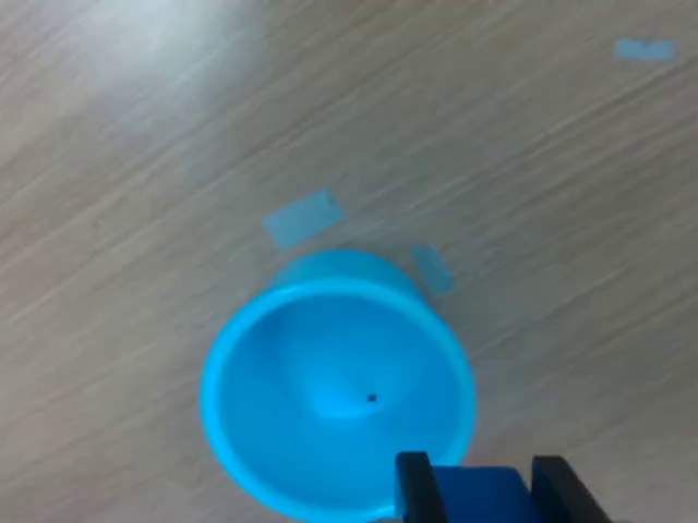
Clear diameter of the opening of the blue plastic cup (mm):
90
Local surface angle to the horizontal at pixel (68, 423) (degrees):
0
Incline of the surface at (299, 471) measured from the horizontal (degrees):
87
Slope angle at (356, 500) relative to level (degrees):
86
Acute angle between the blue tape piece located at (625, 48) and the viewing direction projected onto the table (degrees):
87
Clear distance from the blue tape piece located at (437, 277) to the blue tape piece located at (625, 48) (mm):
108
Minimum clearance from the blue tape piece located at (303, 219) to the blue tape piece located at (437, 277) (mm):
34
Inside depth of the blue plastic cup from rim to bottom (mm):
71
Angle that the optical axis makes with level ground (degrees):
74
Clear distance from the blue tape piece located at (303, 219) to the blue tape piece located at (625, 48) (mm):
129
